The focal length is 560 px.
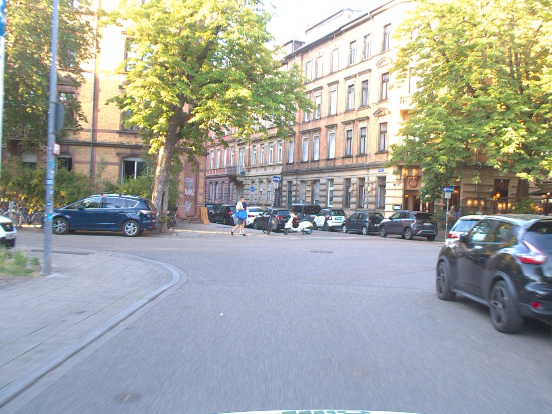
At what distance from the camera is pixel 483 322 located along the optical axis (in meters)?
7.72

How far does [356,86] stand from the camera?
4323 cm

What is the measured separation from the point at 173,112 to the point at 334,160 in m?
23.5

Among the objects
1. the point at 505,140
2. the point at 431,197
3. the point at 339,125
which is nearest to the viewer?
the point at 505,140

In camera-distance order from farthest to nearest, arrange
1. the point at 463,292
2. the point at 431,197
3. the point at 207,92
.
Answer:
the point at 431,197, the point at 207,92, the point at 463,292

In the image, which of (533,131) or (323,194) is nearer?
(533,131)

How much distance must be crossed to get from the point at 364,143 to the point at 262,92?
19.0m

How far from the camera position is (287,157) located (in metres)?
53.7

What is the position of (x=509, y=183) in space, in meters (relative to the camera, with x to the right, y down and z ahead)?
(15.83, -1.52, 37.15)

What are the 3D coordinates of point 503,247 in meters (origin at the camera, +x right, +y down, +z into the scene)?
(3.08, 0.53, 7.46)

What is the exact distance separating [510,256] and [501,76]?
22.2 m

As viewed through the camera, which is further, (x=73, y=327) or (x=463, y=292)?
(x=463, y=292)

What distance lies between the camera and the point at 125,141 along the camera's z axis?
116 feet

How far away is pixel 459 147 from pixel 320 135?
23200 mm

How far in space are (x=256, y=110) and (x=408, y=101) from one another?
53.9 feet

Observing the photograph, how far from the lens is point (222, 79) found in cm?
2383

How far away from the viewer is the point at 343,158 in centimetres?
4464

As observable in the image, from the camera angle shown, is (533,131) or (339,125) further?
(339,125)

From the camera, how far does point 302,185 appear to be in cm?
5163

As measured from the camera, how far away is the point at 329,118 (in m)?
47.0

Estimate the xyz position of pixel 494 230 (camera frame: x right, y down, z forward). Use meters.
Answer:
(3.31, 0.33, 8.31)

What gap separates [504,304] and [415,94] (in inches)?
991

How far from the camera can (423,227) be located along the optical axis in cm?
3049
